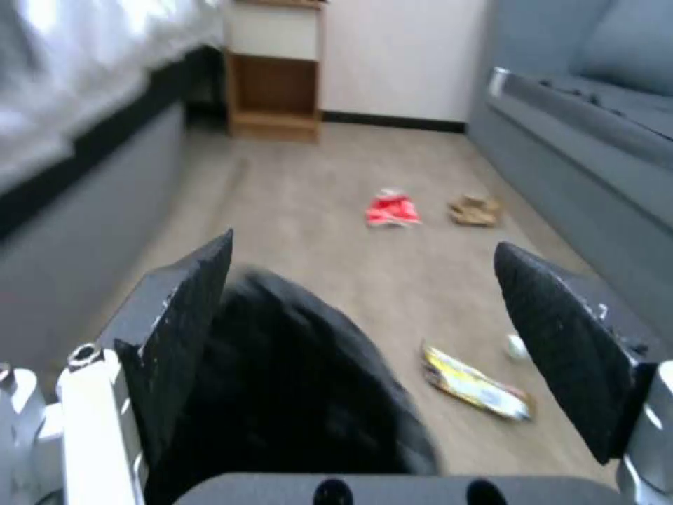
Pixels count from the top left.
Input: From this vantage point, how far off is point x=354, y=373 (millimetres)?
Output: Estimated at 288 millimetres.
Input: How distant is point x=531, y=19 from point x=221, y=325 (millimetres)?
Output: It's about 1822 millimetres.
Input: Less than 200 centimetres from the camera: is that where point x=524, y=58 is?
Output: Yes
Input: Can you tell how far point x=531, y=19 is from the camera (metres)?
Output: Its depth is about 1.569 metres.
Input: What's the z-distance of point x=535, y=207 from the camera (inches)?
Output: Maybe 48.7 inches.
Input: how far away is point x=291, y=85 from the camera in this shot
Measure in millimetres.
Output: 1685 millimetres, roughly.
